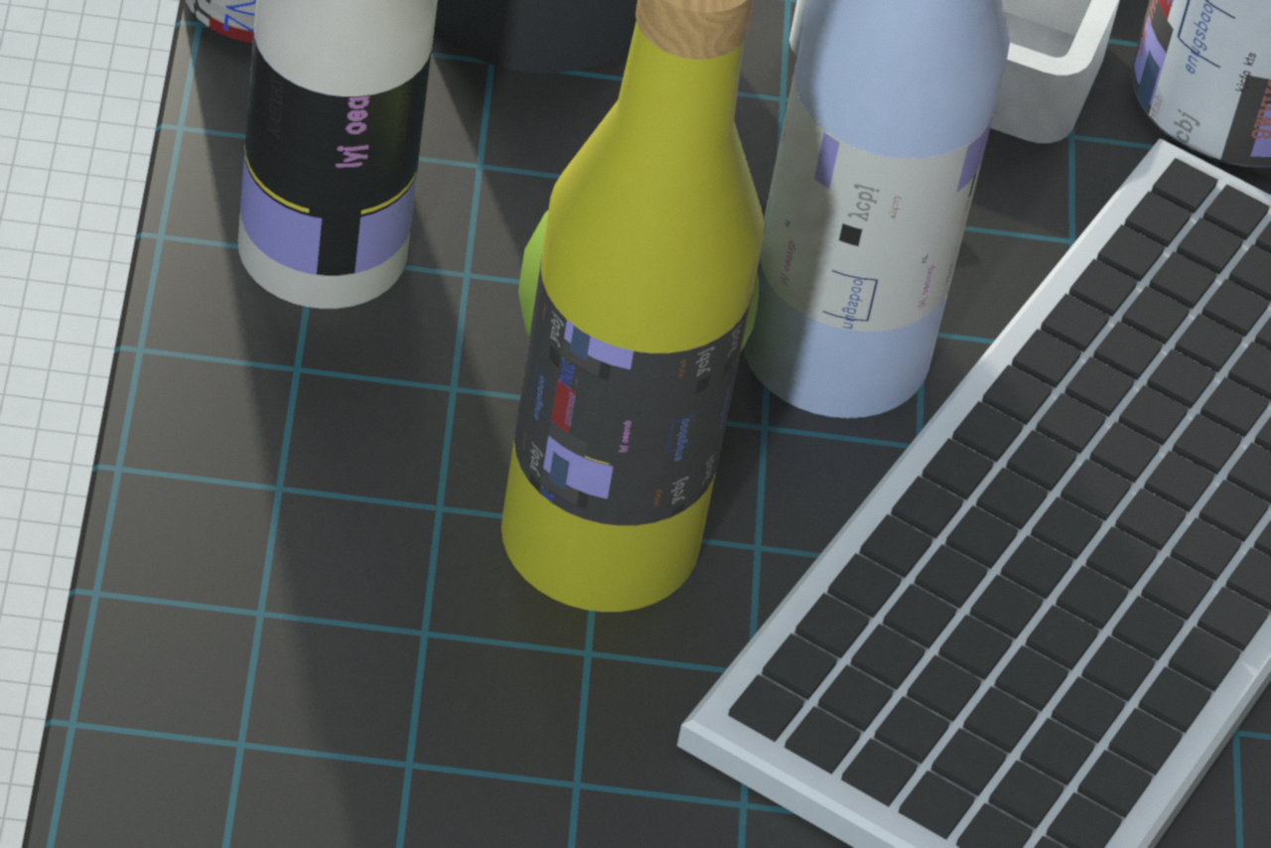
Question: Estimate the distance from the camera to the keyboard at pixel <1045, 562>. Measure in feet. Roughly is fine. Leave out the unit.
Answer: 4

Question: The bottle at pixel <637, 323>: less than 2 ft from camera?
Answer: No

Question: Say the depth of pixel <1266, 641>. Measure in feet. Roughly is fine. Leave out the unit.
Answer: 4

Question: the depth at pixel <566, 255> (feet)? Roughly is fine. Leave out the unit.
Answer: 4

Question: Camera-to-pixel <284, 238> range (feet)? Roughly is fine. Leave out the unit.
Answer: 5

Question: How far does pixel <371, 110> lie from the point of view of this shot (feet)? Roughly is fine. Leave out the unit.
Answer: 4

